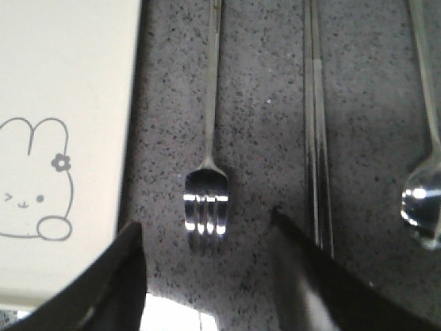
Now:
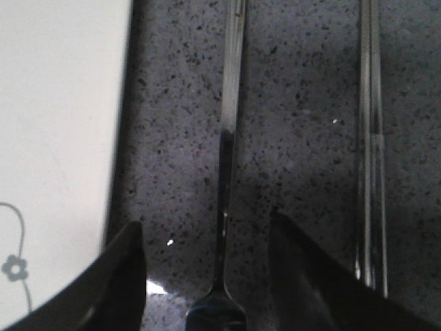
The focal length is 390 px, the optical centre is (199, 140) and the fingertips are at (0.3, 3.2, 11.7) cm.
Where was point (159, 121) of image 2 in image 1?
[164, 60]
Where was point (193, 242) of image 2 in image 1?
[190, 141]
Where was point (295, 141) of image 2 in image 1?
[261, 69]
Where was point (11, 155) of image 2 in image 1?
[58, 85]
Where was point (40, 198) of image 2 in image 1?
[79, 113]
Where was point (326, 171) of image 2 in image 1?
[283, 88]
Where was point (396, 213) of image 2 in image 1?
[333, 115]
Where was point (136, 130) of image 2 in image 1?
[147, 67]
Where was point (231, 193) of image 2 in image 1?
[216, 106]
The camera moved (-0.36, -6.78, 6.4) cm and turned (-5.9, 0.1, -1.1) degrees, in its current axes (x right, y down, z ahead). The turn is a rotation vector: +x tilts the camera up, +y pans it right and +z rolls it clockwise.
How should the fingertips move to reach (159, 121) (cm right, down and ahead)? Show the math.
In image 1: (164, 60)
Lens distortion: small
Corrected for the turn = (164, 60) rotated by (5.9, -0.1, 1.1) degrees = (164, 16)
Parallax in y = 16 - 121 = -105 px
Pixels from centre = 16 - 140 = -124 px
Depth = (focal length * move down - pixels from centre * move ahead) / parallax = (390 * (-6.78) - (-124) * 6.4) / (-105) = (-2644.2 - (-793.6)) / (-105) = -1850.6 / (-105) = 17.6 cm
Right of the camera = (x - centre x) * depth / focal length = (159 - 199) * 17.6 / 390 = -1.8 cm
Down from the camera = (y - centre y) * depth / focal length = (121 - 140) * 17.6 / 390 = -0.9 cm
Offset = (right, down, depth) - fingertips = (-1.8, -0.9, 17.6) - (0.3, 3.2, 11.7) = (-2.1, -4.1, 5.9) cm
Between the fingers? no
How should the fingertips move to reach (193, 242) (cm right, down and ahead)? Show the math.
In image 1: (190, 141)
Lens distortion: small
Corrected for the turn = (190, 141) rotated by (5.9, -0.1, 1.1) degrees = (190, 101)
Parallax in y = 101 - 242 = -141 px
Pixels from centre = 101 - 140 = -39 px
Depth = (focal length * move down - pixels from centre * move ahead) / parallax = (390 * (-6.78) - (-39) * 6.4) / (-141) = (-2644.2 - (-249.6)) / (-141) = -2394.6 / (-141) = 17.0 cm
Right of the camera = (x - centre x) * depth / focal length = (193 - 199) * 17.0 / 390 = -0.3 cm
Down from the camera = (y - centre y) * depth / focal length = (242 - 140) * 17.0 / 390 = 4.4 cm
Offset = (right, down, depth) - fingertips = (-0.3, 4.4, 17.0) - (0.3, 3.2, 11.7) = (-0.6, 1.2, 5.3) cm
Between the fingers? no
